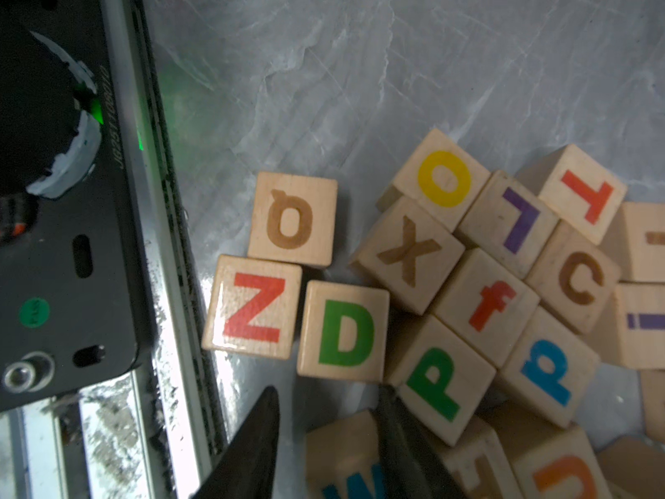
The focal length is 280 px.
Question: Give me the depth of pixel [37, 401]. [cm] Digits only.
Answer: 9.3

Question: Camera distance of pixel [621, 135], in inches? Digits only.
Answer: 6.1

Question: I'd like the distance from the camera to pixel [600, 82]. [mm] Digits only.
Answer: 157

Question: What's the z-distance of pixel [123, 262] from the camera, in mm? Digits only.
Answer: 102

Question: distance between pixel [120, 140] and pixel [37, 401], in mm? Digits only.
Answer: 96

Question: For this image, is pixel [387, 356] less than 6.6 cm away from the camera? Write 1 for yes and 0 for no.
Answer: 0

